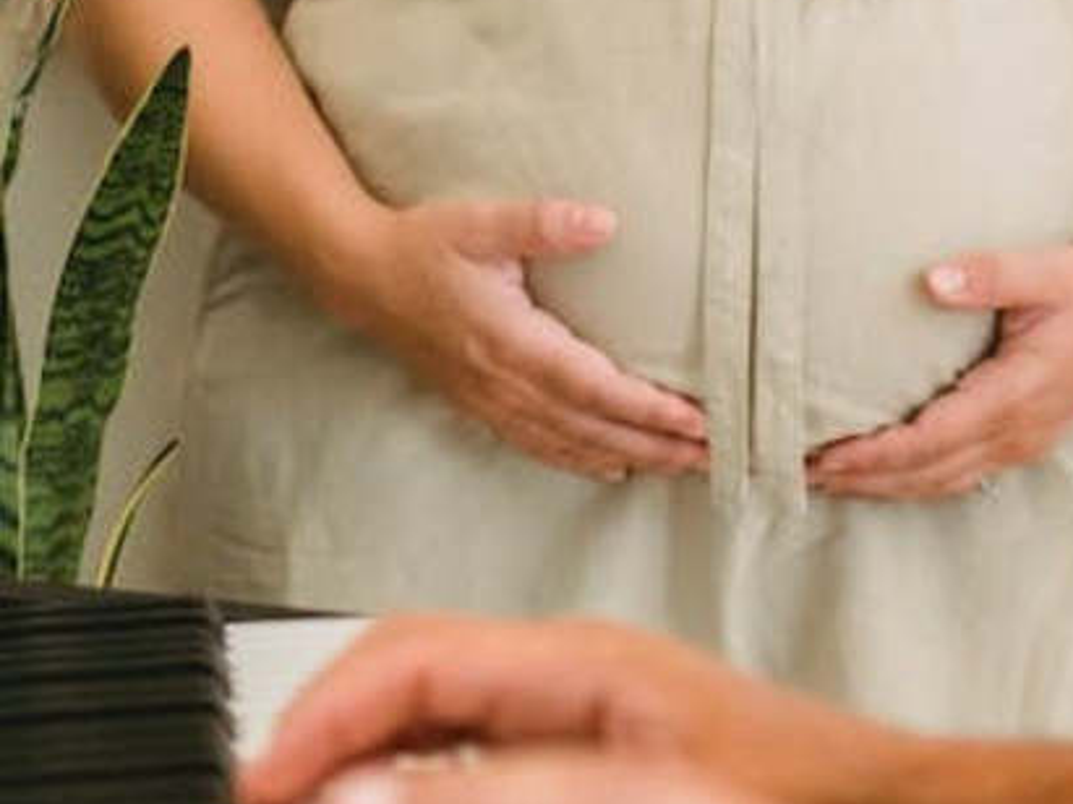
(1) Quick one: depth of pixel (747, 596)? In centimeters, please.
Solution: Approx. 215.8 centimeters
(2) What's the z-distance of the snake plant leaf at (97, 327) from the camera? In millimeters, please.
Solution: Approx. 2027 millimeters
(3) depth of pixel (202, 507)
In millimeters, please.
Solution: Approx. 2219 millimeters
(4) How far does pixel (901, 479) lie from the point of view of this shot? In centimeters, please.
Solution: Approx. 212.0 centimeters
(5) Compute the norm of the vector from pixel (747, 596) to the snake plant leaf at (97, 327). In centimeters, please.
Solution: Approx. 29.7 centimeters
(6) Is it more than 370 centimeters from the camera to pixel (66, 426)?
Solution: No
